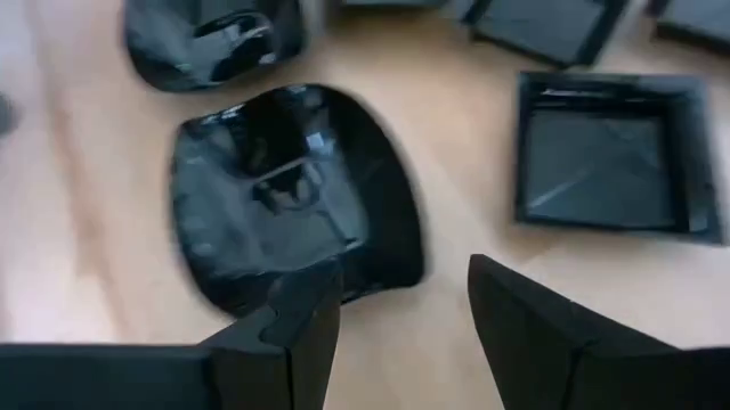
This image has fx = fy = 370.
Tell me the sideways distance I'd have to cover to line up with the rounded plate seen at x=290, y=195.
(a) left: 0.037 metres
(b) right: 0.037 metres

(a) left: 0.037 metres

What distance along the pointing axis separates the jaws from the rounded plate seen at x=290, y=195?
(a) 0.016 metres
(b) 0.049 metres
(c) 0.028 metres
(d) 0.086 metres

(c) 0.028 metres

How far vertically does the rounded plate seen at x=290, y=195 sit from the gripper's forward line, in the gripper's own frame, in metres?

up: 0.014 metres

